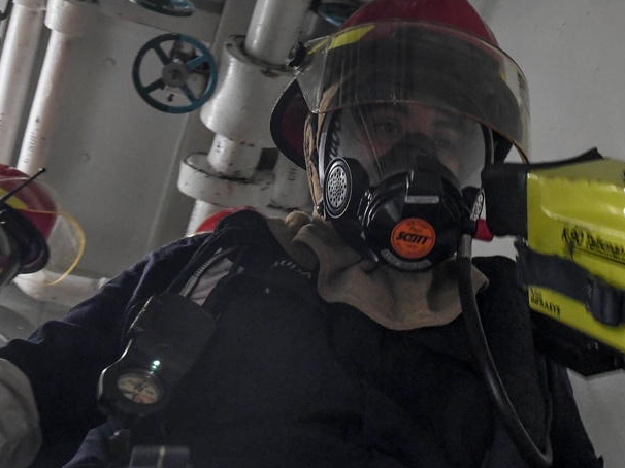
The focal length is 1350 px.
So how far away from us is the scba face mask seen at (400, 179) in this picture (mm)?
1474 mm.
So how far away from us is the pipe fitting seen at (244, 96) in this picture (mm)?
2216 mm.
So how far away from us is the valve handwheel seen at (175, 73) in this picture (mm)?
2150 mm.
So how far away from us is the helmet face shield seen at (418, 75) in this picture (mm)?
1540 mm.
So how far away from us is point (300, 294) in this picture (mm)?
1414 mm.
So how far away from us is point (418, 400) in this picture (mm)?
1384 mm.
